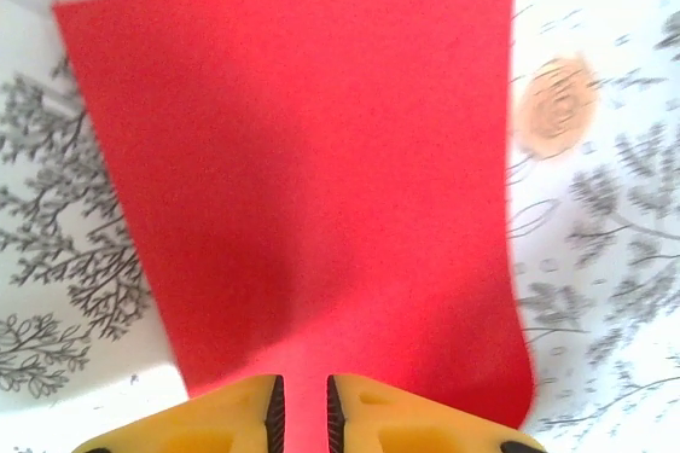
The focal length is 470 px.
How far is the sheet near column 592, row 202 laterally from where the fingertips are? Roughly is fine. Tell me briefly.
Answer:
I'd say 9 centimetres right.
In the picture from the camera on the wrist, what's the up/down difference between the red paper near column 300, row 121 and the gripper's direction line? Roughly is fine. Tell me briefly.
Answer:
Around 5 centimetres up, I think.
gripper pushed 10 centimetres where it points... still short of the sheet near column 592, row 202?
Answer:
No
